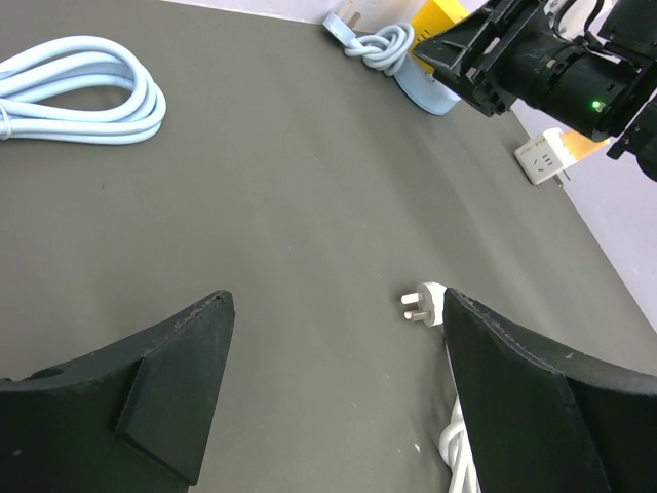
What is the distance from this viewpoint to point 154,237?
0.789 ft

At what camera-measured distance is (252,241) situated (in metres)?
0.277

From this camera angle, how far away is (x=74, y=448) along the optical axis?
6.3 centimetres

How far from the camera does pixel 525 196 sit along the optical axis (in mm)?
549

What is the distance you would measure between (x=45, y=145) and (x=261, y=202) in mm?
134

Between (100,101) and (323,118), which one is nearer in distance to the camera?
(100,101)

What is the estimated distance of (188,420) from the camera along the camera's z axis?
0.350ft

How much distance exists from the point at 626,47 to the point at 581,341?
0.318 metres

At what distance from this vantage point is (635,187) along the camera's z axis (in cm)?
60.8

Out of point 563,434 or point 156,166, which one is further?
point 156,166

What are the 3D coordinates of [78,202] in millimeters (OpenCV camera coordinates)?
(-145, -25, 225)

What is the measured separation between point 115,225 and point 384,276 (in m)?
0.200

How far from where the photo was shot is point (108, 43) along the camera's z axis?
9.04 inches

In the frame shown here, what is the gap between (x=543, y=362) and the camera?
8.0 cm

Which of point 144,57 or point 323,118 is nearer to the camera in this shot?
point 144,57

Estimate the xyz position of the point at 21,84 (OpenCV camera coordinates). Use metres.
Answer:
(-0.164, -0.085, 0.208)

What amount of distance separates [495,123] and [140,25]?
1.604 ft
